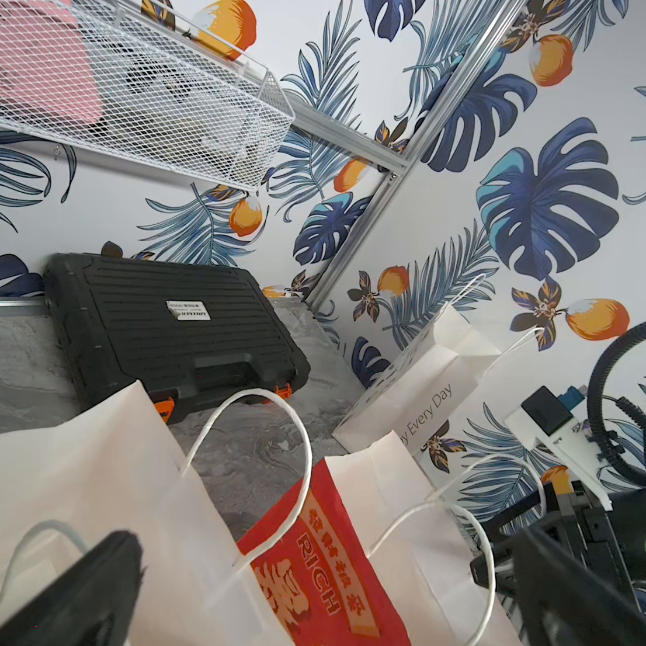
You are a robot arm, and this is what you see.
what's the forward distance to the bag at x=97, y=475 from the fingertips along the gripper's axis
Reply in plain English.
To be level with the bag at x=97, y=475, the gripper must still advance 15.5 cm.
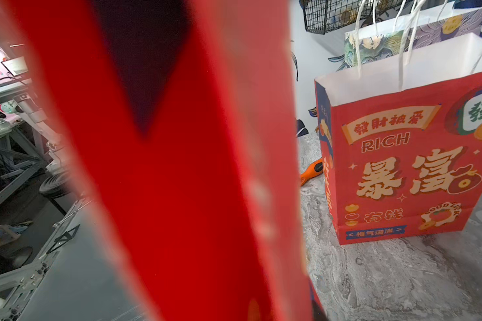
what's the forward distance to the bag at x=418, y=124 from the fingertips along the gripper's axis
Reply in plain English.
To be level with the bag at x=418, y=124, the gripper must still advance 21.2 cm.
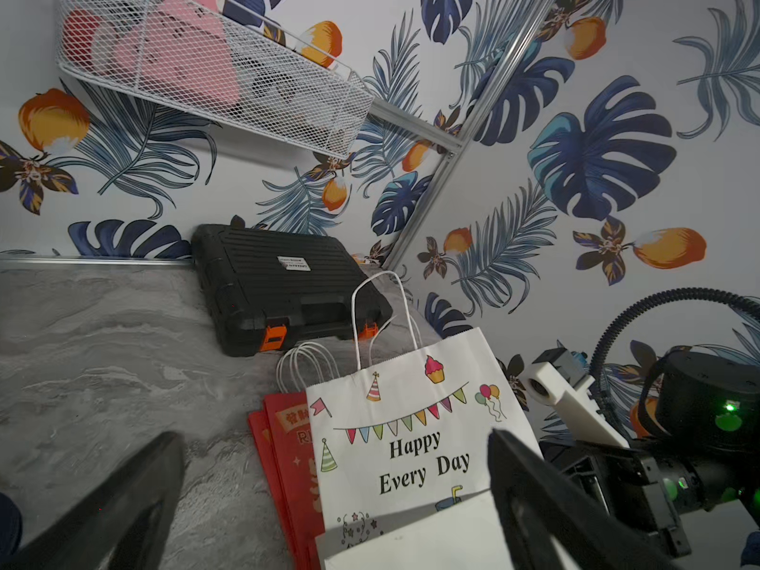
what's the forward distance to the bag at x=403, y=420 from the fingertips along the gripper's axis
Reply in plain English.
To be level with the bag at x=403, y=420, the gripper must still advance 14.8 cm.
